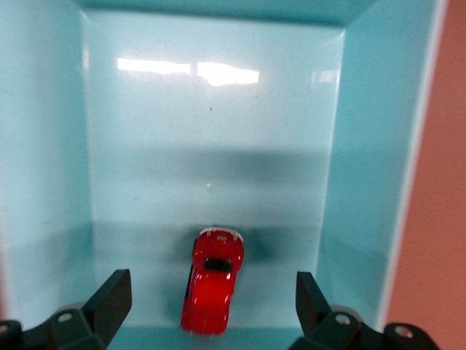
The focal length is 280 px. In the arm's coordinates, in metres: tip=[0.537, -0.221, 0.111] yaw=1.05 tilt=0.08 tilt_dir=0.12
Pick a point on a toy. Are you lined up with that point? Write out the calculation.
Toy: pixel (217, 251)
Spot straight below the gripper: (216, 217)
Gap right in the image ≈ 0.000 m
Gap up in the image ≈ -0.016 m
Image right, in the arm's axes = (cos(yaw), sin(yaw)) = (cos(1.05), sin(1.05)) = (0.498, 0.867)
Image up, in the arm's axes = (-sin(yaw), cos(yaw)) = (-0.867, 0.498)
Move = gap right × image right + gap up × image up = 0.000 × (0.498, 0.867) + (-0.016) × (-0.867, 0.498) = (0.014, -0.008) m
Target = tip + move = (0.537, -0.221) + (0.014, -0.008) = (0.551, -0.229) m
Length of the move = √(0.014² + (-0.008)²) = 0.016 m
Lined up (within 0.02 m)? 0.016 < 0.02, so yes
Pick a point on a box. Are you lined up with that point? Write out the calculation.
Box: pixel (161, 120)
Spot straight below the gripper: (216, 217)
Gap right in the image ≈ -0.048 m
Gap up in the image ≈ 0.091 m
Image right, in the arm's axes = (cos(yaw), sin(yaw)) = (cos(1.05), sin(1.05)) = (0.498, 0.867)
Image up, in the arm's axes = (-sin(yaw), cos(yaw)) = (-0.867, 0.498)
Move = gap right × image right + gap up × image up = -0.048 × (0.498, 0.867) + 0.091 × (-0.867, 0.498) = (-0.103, 0.004) m
Target = tip + move = (0.537, -0.221) + (-0.103, 0.004) = (0.434, -0.217) m
Length of the move = √((-0.103)² + 0.004²) = 0.103 m
Lined up (within 0.02 m)? 0.103 ≥ 0.02, so no
